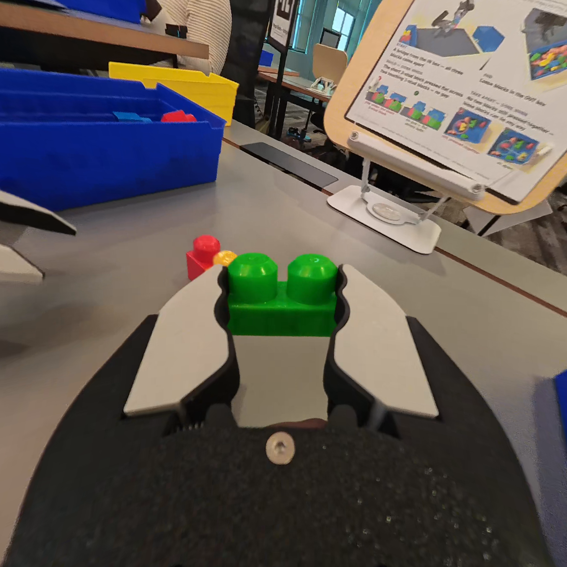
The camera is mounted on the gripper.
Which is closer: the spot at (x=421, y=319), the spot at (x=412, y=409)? spot at (x=412, y=409)
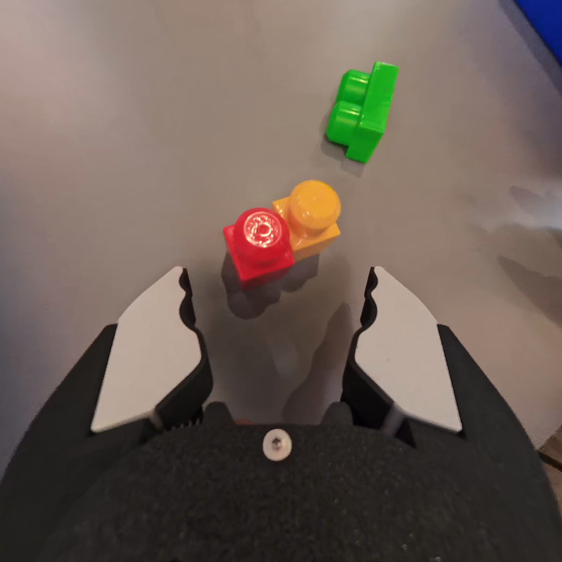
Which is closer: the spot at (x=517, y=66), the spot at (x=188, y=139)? spot at (x=188, y=139)
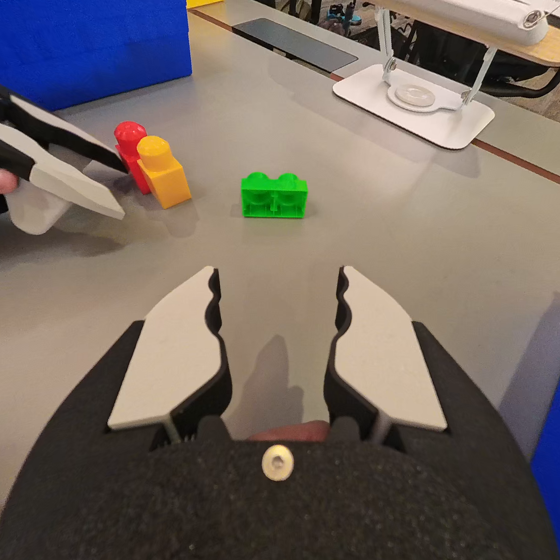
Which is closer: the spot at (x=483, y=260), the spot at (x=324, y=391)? spot at (x=324, y=391)
